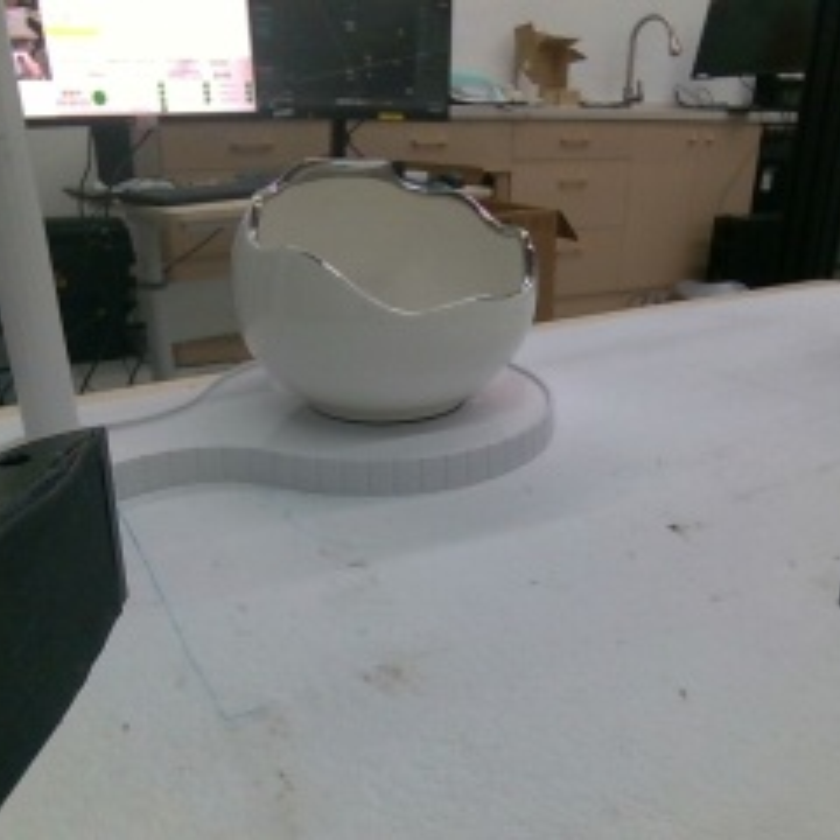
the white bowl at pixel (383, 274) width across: 12.3 cm.
